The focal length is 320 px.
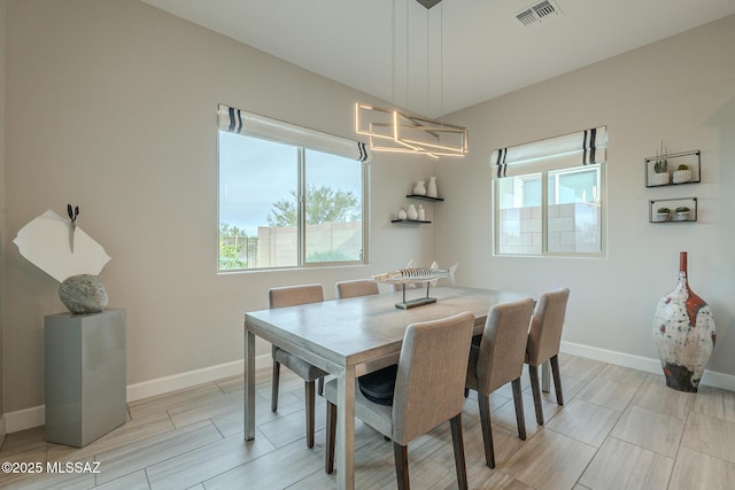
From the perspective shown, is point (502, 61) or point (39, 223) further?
point (502, 61)

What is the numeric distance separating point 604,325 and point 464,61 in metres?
3.00

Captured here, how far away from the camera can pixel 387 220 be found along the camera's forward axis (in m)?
4.16

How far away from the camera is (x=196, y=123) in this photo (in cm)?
269

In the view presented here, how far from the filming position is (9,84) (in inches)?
78.0

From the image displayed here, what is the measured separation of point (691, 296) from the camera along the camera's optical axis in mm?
2553

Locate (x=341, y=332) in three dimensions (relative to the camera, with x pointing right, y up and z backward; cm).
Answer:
(-13, -43, -157)

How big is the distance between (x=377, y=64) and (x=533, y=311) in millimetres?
2741

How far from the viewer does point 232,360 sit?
9.55 ft

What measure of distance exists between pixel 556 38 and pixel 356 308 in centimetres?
295

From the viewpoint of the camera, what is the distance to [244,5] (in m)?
2.46

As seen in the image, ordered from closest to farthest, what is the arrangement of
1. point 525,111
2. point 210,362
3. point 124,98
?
point 124,98 < point 210,362 < point 525,111

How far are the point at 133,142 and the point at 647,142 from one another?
4.37m

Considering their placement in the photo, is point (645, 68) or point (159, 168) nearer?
point (159, 168)

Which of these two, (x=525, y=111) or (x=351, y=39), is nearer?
(x=351, y=39)

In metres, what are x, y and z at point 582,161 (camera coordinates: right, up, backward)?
(2.23, 0.87, -3.33)

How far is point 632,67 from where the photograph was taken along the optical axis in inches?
120

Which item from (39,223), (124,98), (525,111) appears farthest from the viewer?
(525,111)

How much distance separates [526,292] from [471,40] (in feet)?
8.96

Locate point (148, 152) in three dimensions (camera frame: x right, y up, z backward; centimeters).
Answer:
(-168, 71, -247)

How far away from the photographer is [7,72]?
6.48 ft

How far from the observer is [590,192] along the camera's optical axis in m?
3.38

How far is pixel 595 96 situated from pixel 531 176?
960 millimetres
